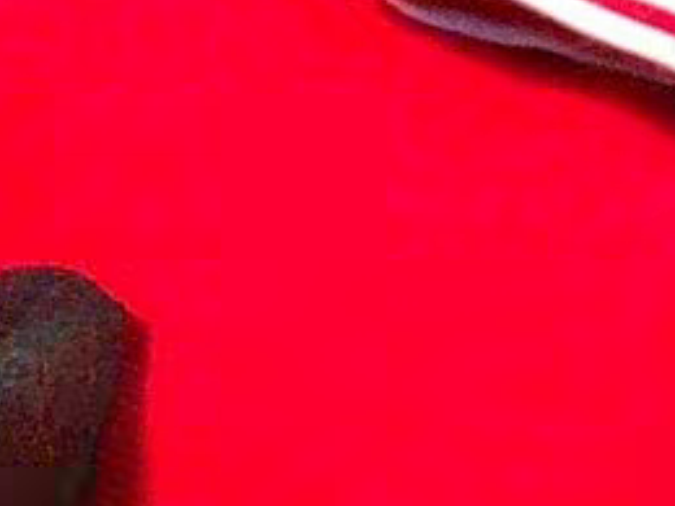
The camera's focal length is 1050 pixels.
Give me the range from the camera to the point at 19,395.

8 centimeters

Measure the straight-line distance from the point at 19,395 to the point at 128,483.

2 centimeters

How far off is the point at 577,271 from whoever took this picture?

11 centimeters

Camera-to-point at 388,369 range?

11 centimeters

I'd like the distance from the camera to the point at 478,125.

12 centimeters

